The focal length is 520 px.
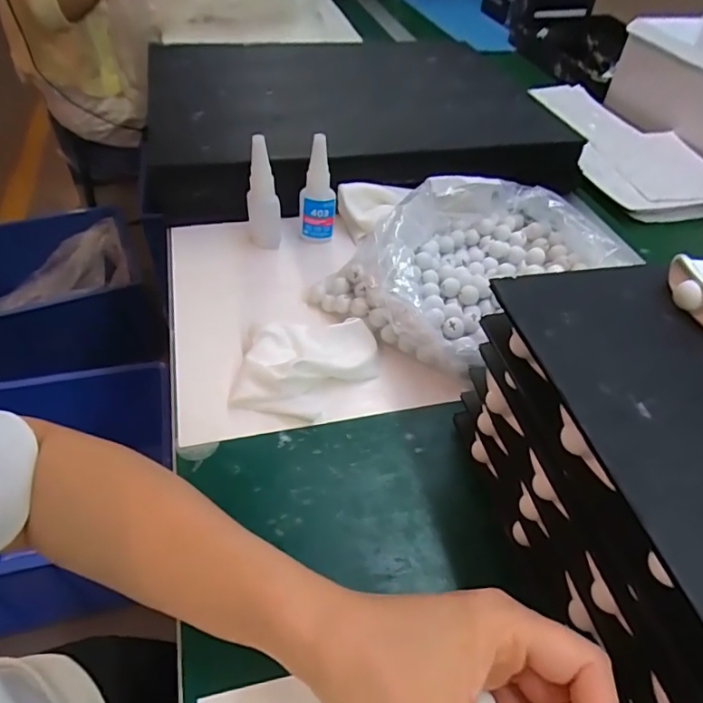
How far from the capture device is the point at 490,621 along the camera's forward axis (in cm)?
20.3

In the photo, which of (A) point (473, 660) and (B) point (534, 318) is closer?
(A) point (473, 660)

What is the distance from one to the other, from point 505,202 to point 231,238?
0.277m

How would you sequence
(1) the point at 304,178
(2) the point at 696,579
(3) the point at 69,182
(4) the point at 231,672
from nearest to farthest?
(2) the point at 696,579 → (4) the point at 231,672 → (1) the point at 304,178 → (3) the point at 69,182

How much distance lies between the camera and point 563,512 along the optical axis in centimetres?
28.5

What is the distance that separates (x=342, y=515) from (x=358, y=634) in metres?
0.127

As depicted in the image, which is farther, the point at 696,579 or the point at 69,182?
the point at 69,182

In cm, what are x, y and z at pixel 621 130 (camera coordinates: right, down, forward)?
(40.5, -33.3, 78.0)

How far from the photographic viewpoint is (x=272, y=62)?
614mm

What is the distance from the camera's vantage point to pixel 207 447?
14.00 inches

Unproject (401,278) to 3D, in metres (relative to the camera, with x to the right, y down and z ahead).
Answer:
(0.040, -0.058, 0.415)

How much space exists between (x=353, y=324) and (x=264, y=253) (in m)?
0.148

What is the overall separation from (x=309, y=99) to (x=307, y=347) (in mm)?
348

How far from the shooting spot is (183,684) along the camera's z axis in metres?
0.263

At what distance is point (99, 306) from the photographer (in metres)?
1.246

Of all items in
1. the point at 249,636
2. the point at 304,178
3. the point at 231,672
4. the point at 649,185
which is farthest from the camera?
the point at 649,185

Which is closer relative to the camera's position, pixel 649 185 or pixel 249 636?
pixel 249 636

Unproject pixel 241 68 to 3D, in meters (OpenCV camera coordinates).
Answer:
(-0.127, -0.326, 0.598)

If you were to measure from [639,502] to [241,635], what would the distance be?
0.183m

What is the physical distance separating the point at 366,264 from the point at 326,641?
0.296 m

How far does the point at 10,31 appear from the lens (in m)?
1.222

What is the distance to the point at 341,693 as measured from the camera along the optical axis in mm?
199

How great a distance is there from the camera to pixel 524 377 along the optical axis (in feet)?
0.967
